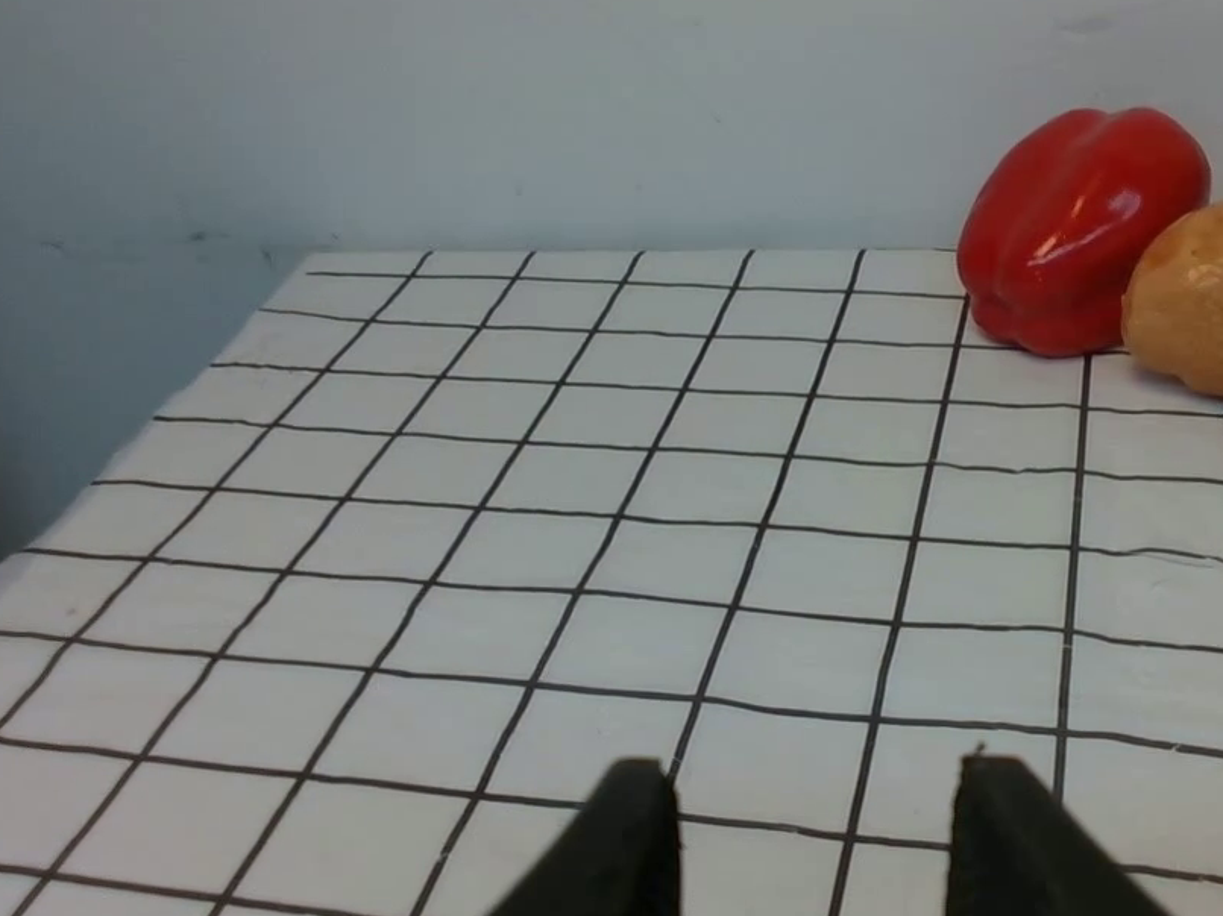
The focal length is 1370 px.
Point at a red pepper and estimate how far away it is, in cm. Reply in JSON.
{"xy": [1106, 175], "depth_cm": 46.2}
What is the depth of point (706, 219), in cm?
57.8
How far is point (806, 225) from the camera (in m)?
0.574
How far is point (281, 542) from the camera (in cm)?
42.0
